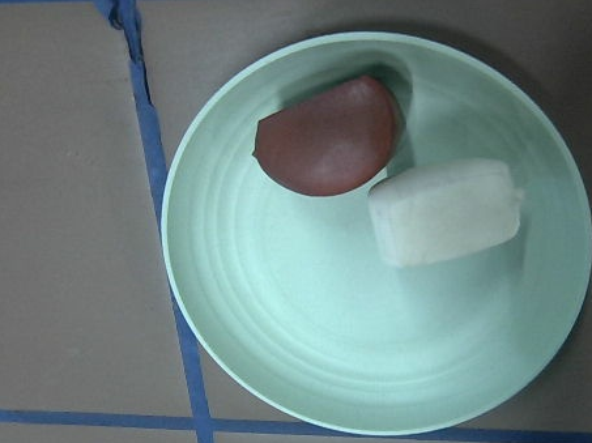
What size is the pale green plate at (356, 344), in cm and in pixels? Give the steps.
Real size ≈ 19.4 cm
Edge pixels: (164, 233), (591, 233)
Size in the image = 591 - 164 = 427 px
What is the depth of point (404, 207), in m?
0.245
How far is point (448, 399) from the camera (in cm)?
32.1
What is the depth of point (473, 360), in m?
0.317
